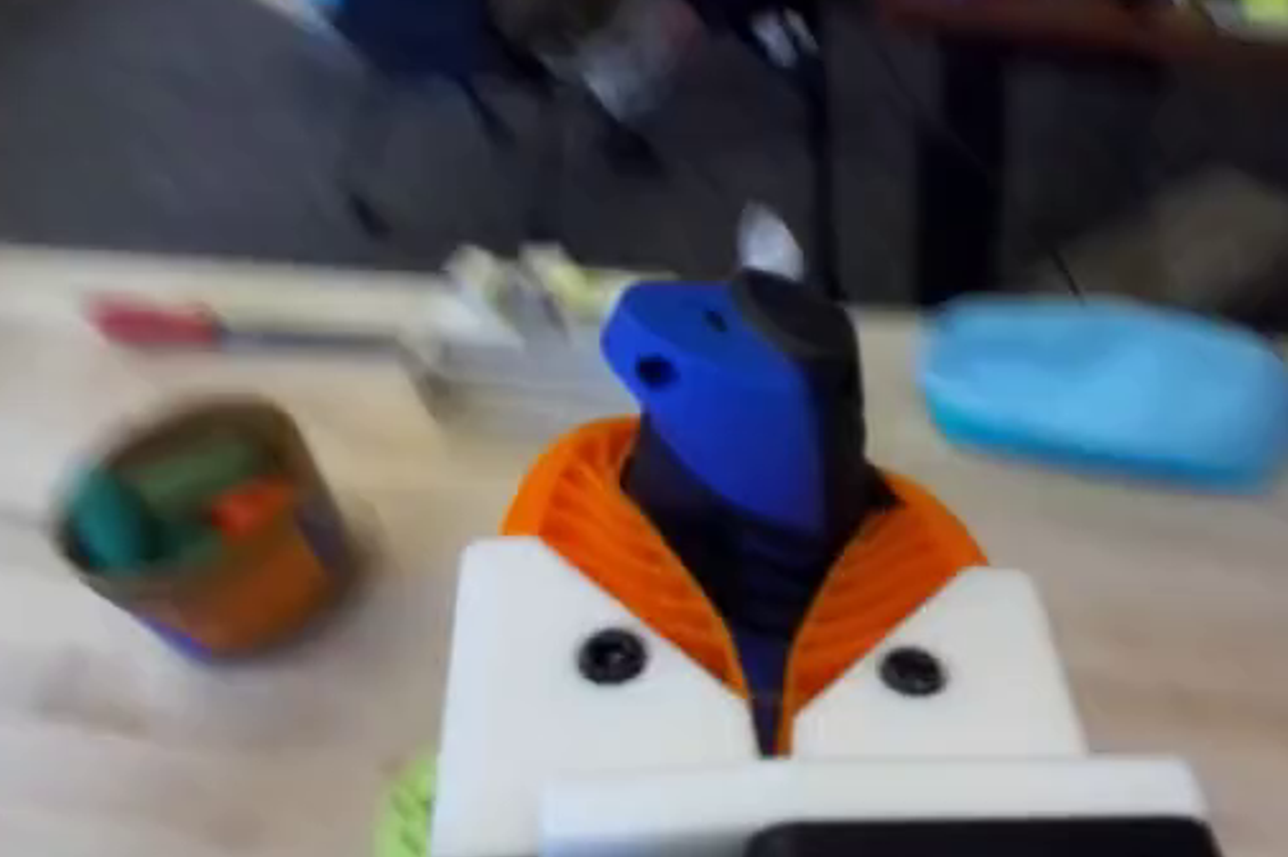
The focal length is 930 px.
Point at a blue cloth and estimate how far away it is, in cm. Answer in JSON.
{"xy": [1108, 386], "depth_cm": 59.4}
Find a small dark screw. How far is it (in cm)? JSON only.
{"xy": [615, 651], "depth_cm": 14.0}
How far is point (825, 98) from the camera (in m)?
2.756
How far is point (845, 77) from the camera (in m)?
2.948
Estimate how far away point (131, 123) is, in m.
3.079
